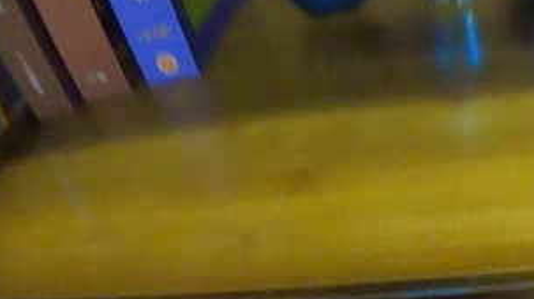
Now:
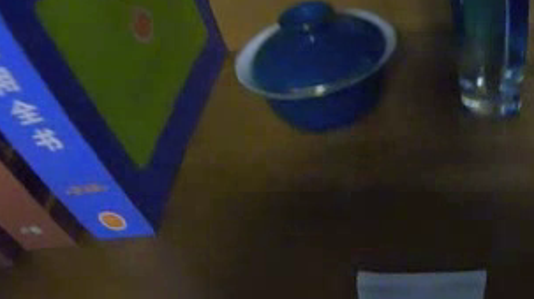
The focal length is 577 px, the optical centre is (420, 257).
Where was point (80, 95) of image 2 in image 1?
out of view
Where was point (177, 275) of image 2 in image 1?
[216, 92]
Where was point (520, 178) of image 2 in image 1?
[469, 26]
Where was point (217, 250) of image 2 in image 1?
[248, 76]
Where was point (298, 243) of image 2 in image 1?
[310, 66]
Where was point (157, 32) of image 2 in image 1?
out of view
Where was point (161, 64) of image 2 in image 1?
out of view
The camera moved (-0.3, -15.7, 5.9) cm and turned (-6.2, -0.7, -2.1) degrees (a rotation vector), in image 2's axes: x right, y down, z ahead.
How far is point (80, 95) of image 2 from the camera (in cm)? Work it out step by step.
In image 1: out of view, so can't triangulate
Depth by eye ~ 19.0 cm
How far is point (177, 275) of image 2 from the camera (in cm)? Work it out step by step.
In image 1: (216, 92)
Lens distortion: too large to triangulate
Depth by eye ~ 23.8 cm
